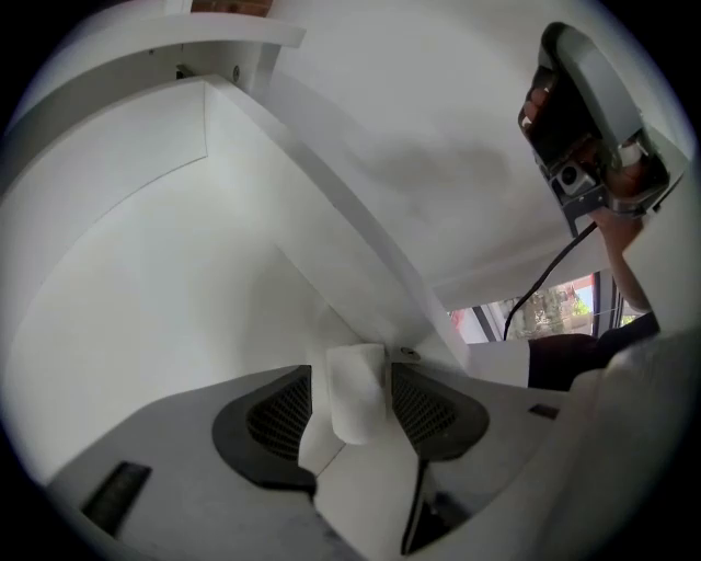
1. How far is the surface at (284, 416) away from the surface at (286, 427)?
0.9 cm.
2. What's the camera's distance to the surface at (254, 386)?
6.3 cm.
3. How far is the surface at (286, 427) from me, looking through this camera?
6.8 cm.
